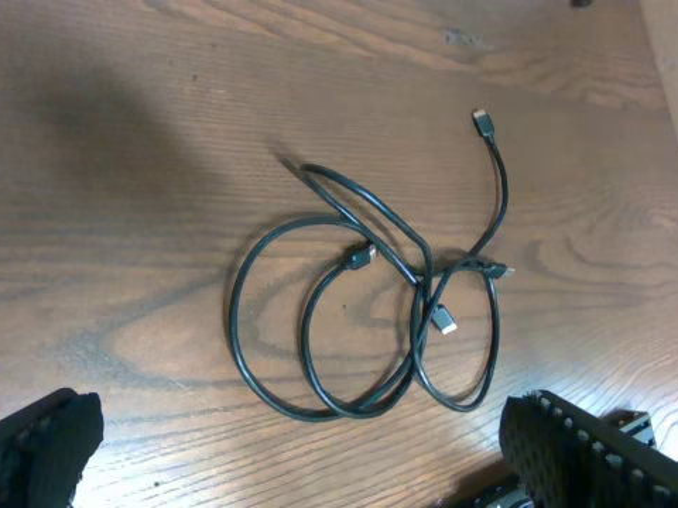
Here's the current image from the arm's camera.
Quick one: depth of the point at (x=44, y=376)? About 229 millimetres from the camera.
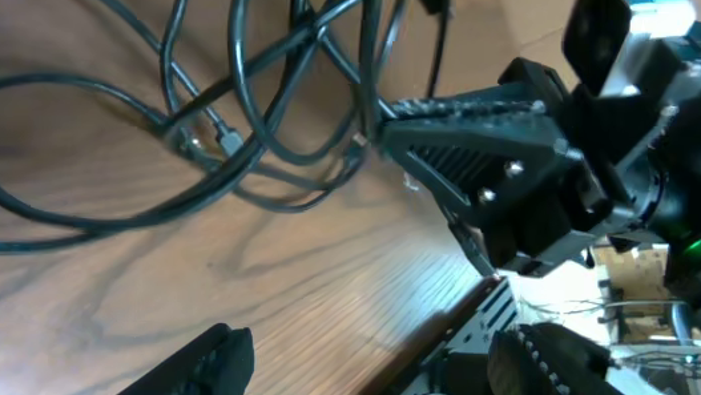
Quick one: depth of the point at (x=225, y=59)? About 344 millimetres from the camera.
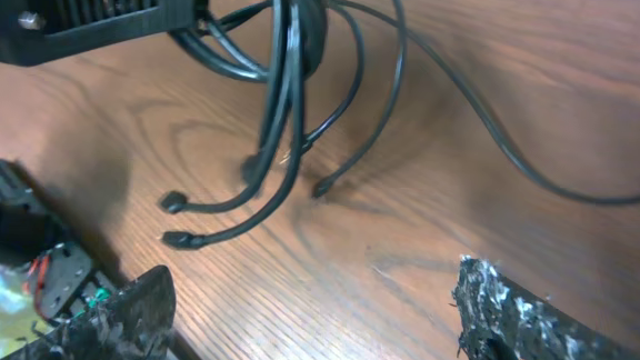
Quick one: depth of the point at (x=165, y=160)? About 434 millimetres from the camera.
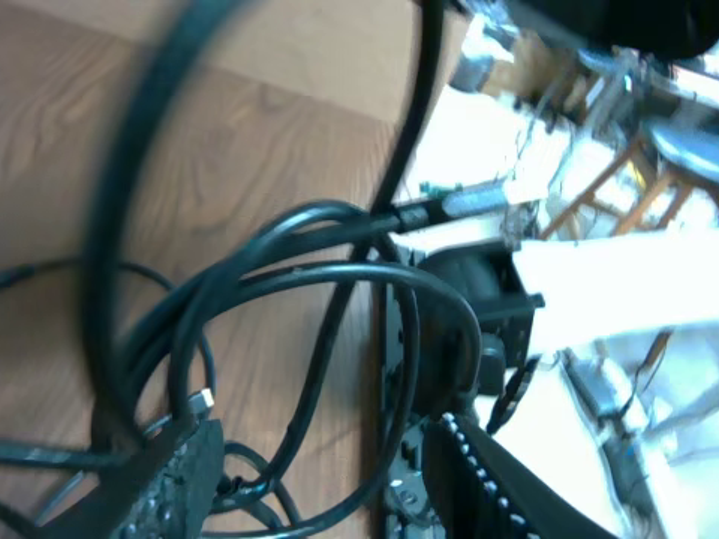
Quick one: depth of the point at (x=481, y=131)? About 3363 millimetres from the camera.
